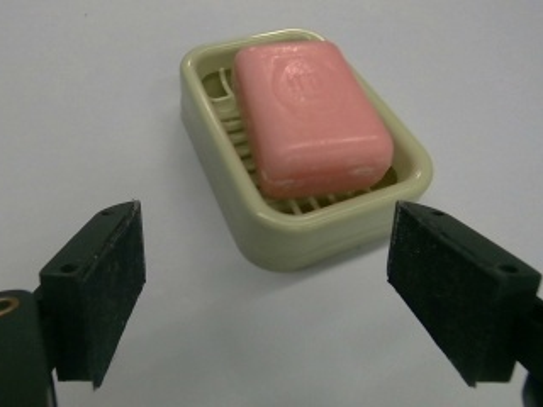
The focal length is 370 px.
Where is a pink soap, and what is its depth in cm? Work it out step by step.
Position in the image: (309, 119)
Edges: (248, 133), (369, 100)
Size in pixels = √((369 - 248)² + (133 - 100)²) = 125 px
Real size ≈ 5.2 cm
Distance from the camera = focal length · real size / size in pixels = 370 · 5.2 / 125 = 15.4 cm
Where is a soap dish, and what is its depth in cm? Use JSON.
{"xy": [309, 229], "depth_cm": 13.9}
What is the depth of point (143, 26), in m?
0.263
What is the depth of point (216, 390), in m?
0.134
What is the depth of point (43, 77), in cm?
23.0
